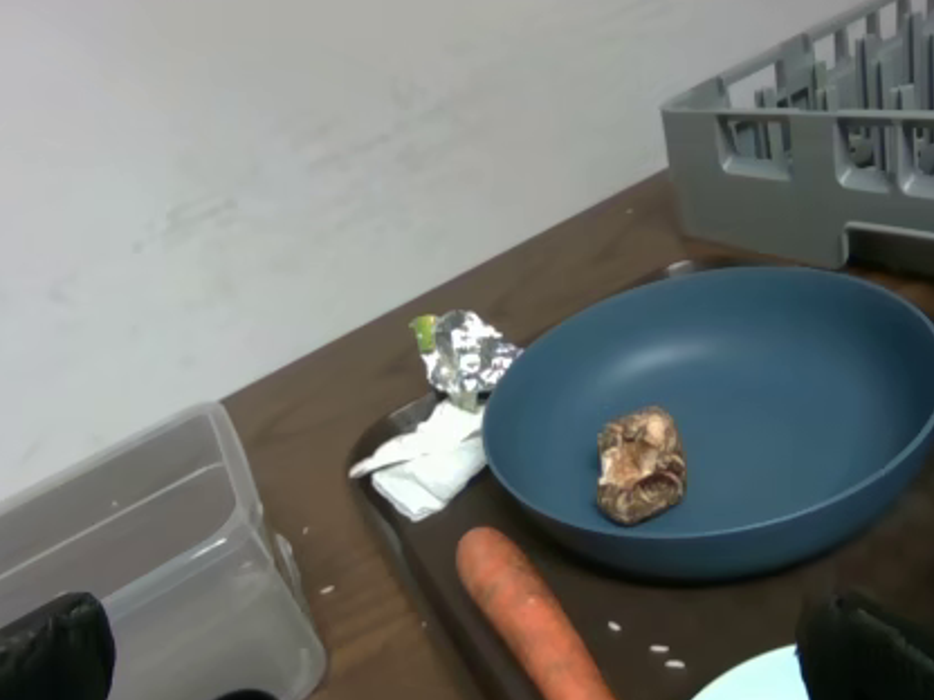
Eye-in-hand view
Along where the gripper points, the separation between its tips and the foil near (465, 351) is 35.4 centimetres.
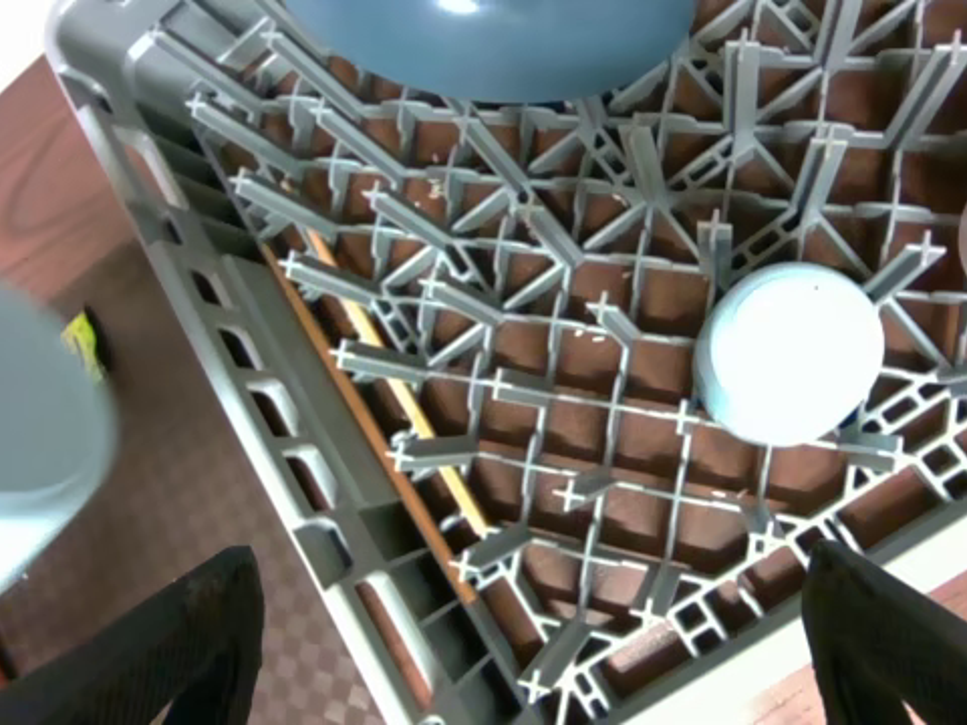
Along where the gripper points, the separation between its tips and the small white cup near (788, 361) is 13.1 centimetres.
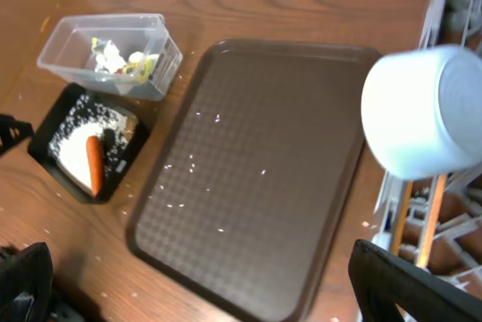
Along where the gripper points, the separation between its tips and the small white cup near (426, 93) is 14.3 centimetres.
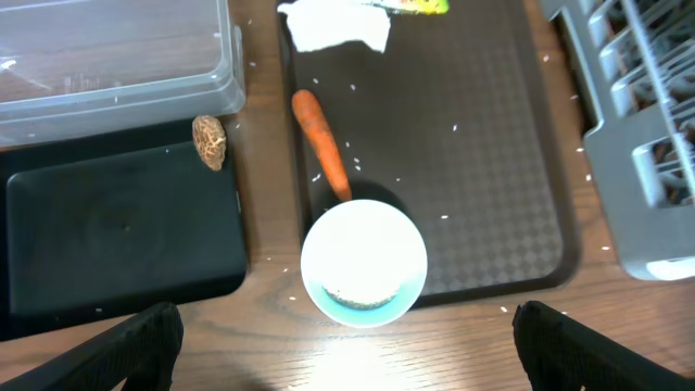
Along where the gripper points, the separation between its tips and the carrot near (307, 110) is 31.3 centimetres.
